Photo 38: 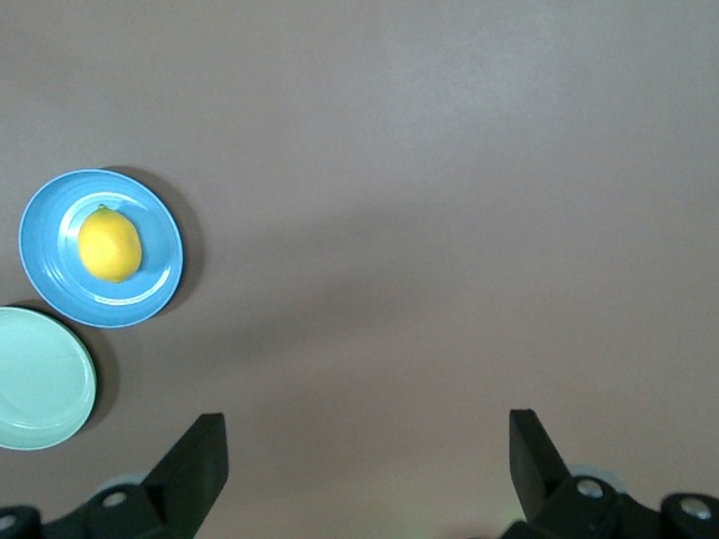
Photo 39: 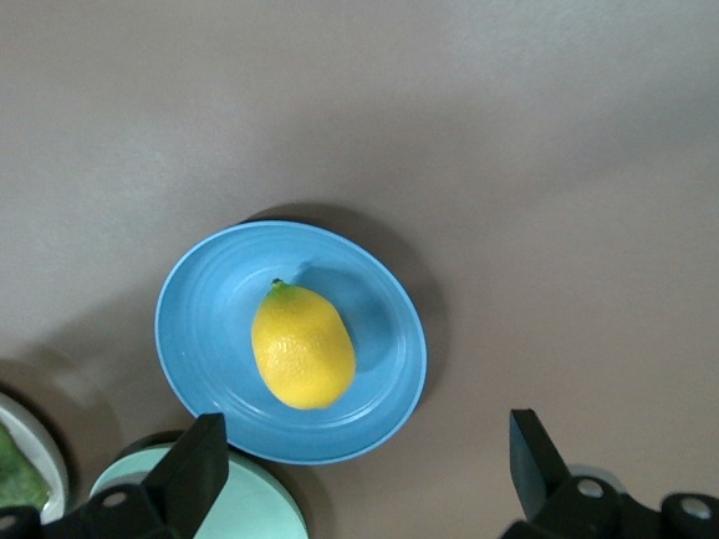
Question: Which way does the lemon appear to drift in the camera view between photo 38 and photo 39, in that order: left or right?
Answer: right

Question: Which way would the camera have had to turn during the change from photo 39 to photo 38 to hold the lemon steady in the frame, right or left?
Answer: left

